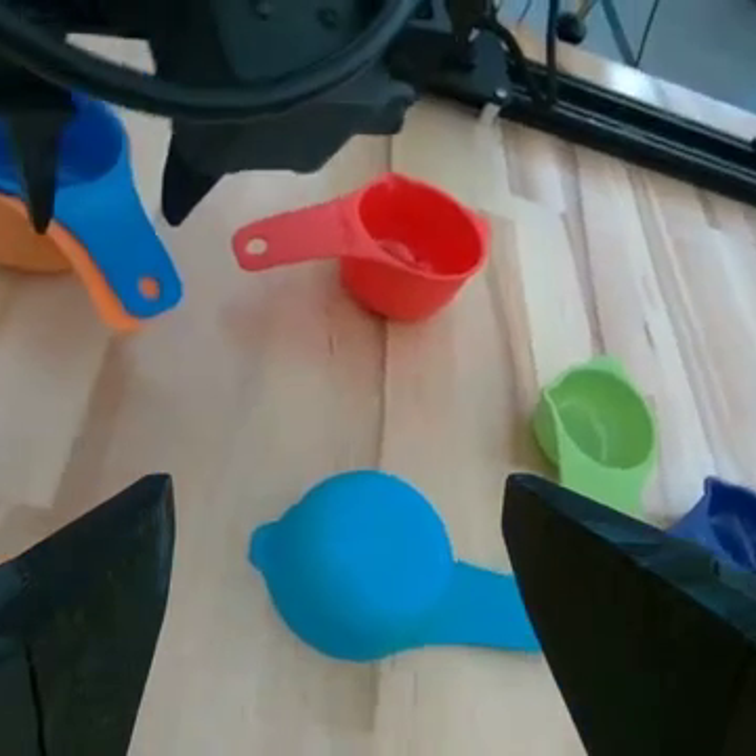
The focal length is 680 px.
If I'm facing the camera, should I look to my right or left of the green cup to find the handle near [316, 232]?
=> right
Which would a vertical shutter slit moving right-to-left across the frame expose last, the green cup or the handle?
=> the handle
